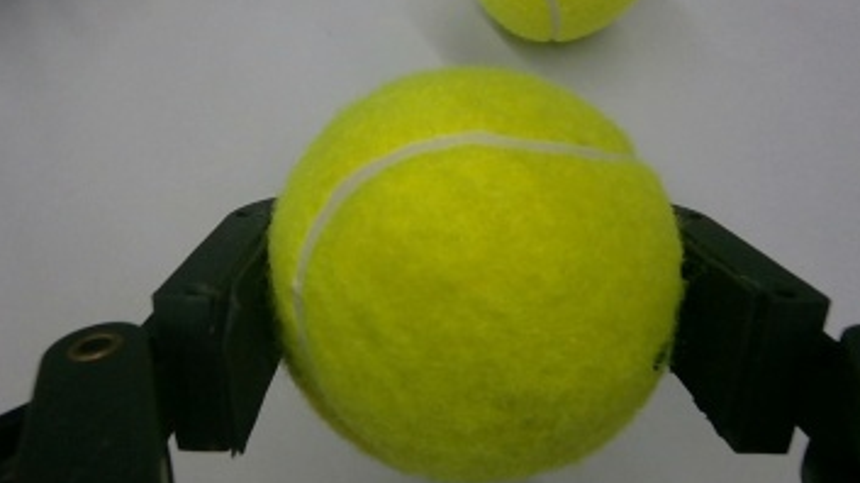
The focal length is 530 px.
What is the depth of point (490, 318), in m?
0.067
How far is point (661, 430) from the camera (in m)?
0.155
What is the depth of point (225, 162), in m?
0.199
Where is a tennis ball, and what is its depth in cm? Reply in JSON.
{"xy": [473, 245], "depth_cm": 6.8}
